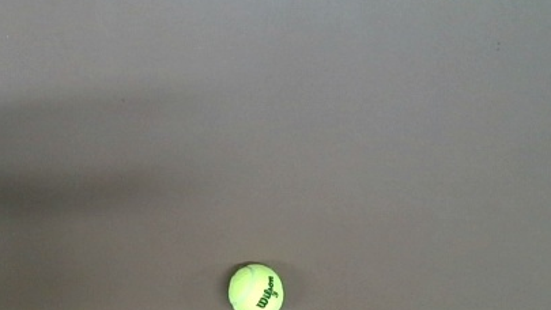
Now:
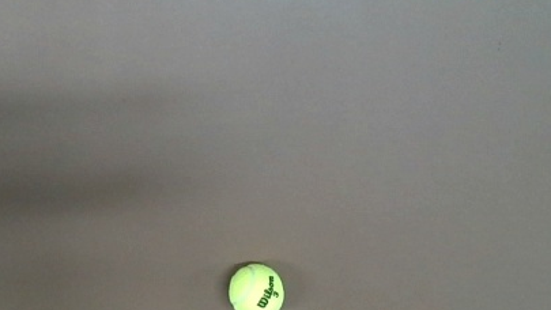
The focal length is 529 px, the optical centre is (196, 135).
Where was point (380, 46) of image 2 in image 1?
[379, 47]
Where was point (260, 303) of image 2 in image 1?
[260, 304]
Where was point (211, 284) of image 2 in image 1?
[211, 285]
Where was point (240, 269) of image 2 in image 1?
[239, 270]
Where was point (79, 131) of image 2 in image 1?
[79, 131]
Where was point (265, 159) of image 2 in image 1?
[265, 160]
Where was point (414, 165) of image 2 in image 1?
[413, 165]
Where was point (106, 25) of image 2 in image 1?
[106, 25]
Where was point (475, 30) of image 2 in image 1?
[474, 30]
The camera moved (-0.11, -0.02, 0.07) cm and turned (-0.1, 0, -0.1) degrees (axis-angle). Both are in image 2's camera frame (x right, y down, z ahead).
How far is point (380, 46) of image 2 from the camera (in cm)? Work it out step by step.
Same point in image 1: (379, 47)
Lens distortion: small
With the camera's turn undone = (379, 47) rotated by (0.1, 0, 0.1) degrees = (379, 46)
Parallax in x = 379 - 380 = -1 px, too small to triangulate
Depth ≈ 61.8 cm
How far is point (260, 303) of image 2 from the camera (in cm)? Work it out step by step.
Same point in image 1: (260, 304)
Lens distortion: small
With the camera's turn undone = (260, 304) rotated by (0.1, 0, 0.1) degrees = (260, 303)
Parallax in x = 260 - 260 = 0 px, too small to triangulate
Depth ≈ 63.7 cm
